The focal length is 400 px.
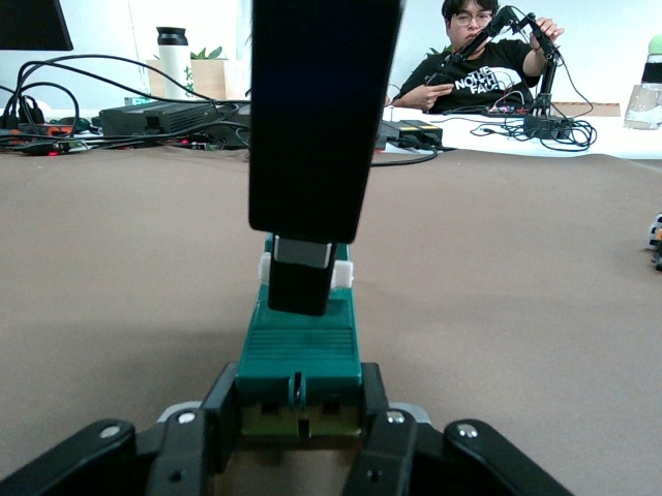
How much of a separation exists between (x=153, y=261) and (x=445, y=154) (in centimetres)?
47.7

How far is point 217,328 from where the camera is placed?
20.7 centimetres

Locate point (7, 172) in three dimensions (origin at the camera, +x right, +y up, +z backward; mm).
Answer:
(-411, 101, -500)

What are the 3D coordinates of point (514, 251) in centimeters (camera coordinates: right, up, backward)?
(13.3, 0.1, -29.5)

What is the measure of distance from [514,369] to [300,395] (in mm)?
103

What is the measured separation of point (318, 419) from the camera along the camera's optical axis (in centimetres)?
14.0

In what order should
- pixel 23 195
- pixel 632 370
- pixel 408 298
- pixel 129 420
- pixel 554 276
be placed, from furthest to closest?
pixel 23 195
pixel 554 276
pixel 408 298
pixel 632 370
pixel 129 420

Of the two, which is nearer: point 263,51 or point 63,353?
point 263,51

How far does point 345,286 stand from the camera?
168 millimetres

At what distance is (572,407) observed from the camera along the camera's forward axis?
0.523ft

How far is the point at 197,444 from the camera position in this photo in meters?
0.10

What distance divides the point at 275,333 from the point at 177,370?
0.190 feet

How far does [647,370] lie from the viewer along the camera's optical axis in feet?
0.59

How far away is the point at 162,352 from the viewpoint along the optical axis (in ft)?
0.62

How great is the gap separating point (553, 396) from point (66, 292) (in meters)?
0.26

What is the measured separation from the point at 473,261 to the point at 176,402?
8.17 inches

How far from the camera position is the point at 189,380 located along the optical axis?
0.567ft

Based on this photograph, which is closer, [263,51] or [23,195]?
[263,51]

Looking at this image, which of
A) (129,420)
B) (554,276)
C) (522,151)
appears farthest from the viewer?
(522,151)

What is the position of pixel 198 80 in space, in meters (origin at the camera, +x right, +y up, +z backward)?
(-0.349, 0.443, -1.024)

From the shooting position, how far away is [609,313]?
0.724ft

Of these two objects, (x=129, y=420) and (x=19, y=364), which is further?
(x=19, y=364)

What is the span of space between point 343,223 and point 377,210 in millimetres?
268
